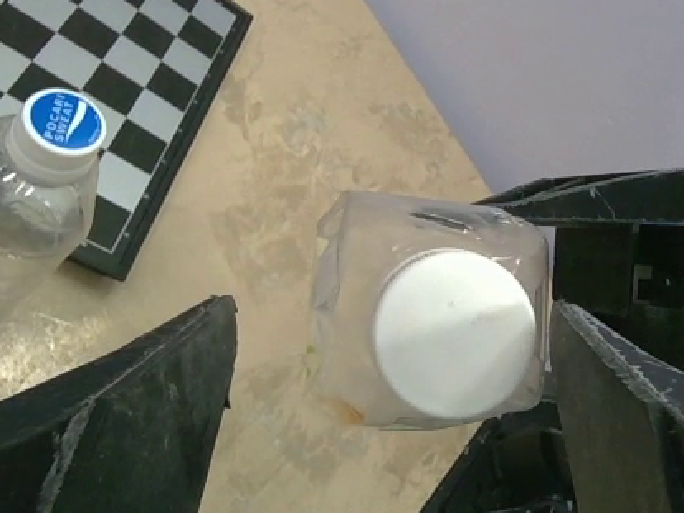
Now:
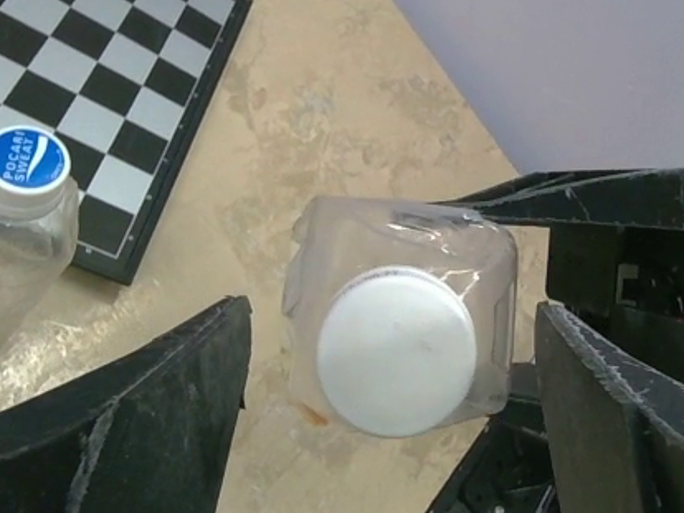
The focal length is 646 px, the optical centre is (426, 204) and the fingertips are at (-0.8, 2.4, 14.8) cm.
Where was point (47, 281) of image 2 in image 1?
[50, 265]
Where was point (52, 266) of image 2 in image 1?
[68, 241]
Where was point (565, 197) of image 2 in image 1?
[590, 196]
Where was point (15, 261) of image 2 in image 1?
[34, 231]
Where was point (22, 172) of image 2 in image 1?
[61, 133]
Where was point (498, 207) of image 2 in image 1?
[521, 207]
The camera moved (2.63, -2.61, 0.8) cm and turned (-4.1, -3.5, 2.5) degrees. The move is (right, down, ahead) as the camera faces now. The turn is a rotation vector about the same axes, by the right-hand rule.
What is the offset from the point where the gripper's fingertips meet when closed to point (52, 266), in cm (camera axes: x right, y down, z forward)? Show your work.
In image 1: (68, 241)
Lens distortion: small
Corrected for the turn = (68, 241) rotated by (4.1, 3.5, -2.5) degrees = (120, 209)
Shift in x = 120 - 52 = 68 px
Pixels from centre = 120 - 426 = -306 px
Depth = (focal length · move right - pixels from centre · move ahead) / shift = (646 · 2.63 - (-306) · 0.8) / 68 = (1698.98 - (-244.8)) / 68 = 1943.78 / 68 = 28.6 cm
Right of the camera ≈ -16.8 cm
Down from the camera ≈ 2.8 cm
Offset = (right, down, depth) - fingertips = (-16.8, 2.8, 28.6) - (-0.8, 2.4, 14.8) = (-16.0, 0.4, 13.8) cm
Between the fingers? no
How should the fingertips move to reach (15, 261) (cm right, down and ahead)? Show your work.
In image 1: (34, 231)
Lens distortion: small
Corrected for the turn = (34, 231) rotated by (4.1, 3.5, -2.5) degrees = (87, 200)
Shift in x = 87 - 15 = 72 px
Pixels from centre = 87 - 426 = -339 px
Depth = (focal length · move right - pixels from centre · move ahead) / shift = (646 · 2.63 - (-339) · 0.8) / 72 = (1698.98 - (-271.2)) / 72 = 1970.18 / 72 = 27.4 cm
Right of the camera ≈ -17.7 cm
Down from the camera ≈ 2.4 cm
Offset = (right, down, depth) - fingertips = (-17.7, 2.4, 27.4) - (-0.8, 2.4, 14.8) = (-16.9, 0.0, 12.6) cm
Between the fingers? no
